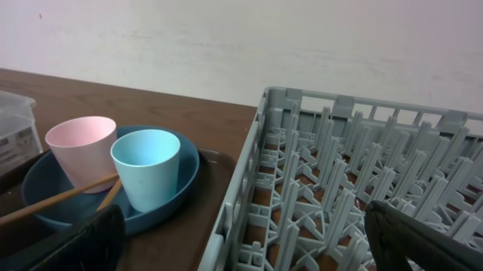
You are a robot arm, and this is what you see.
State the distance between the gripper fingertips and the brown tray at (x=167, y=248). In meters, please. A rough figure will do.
roughly 0.21 m
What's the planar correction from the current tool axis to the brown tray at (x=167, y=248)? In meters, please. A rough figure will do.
left: 0.08 m, down: 0.15 m
